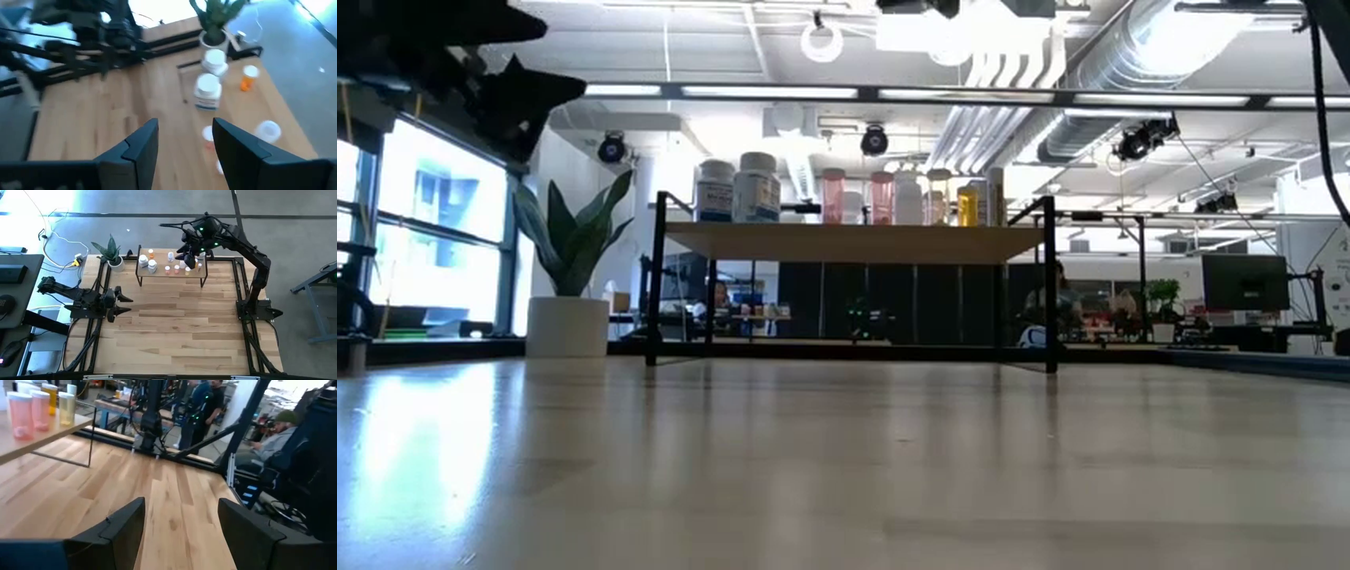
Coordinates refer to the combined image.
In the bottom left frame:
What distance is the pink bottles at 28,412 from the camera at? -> 24.2 centimeters
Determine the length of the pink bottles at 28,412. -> 6.5 centimeters
